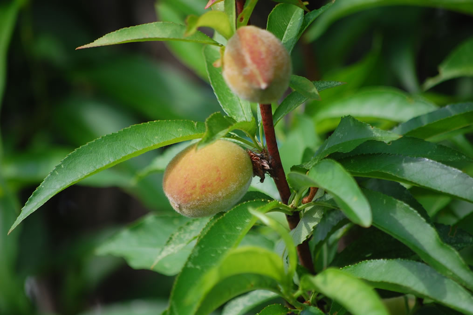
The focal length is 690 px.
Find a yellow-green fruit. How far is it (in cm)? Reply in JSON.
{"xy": [207, 178], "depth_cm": 30.6}
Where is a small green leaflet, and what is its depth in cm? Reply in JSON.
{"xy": [210, 22], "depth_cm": 28.1}
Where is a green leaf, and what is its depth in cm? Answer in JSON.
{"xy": [109, 156], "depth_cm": 30.1}
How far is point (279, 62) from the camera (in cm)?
27.8
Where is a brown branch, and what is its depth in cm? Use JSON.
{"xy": [282, 182], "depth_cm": 32.0}
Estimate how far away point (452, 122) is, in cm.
34.3
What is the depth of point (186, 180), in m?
0.308
